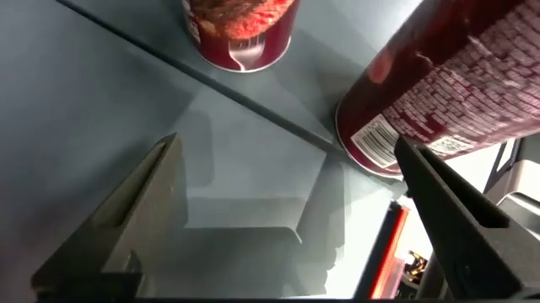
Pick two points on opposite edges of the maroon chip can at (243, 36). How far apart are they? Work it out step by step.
Physical size: about 5.8 cm
Edge pixels: (191, 36), (289, 36)
Apparent size = 289 - 191 = 98 px
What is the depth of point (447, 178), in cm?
9.9
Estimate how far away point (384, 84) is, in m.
0.121
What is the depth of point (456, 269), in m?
0.086
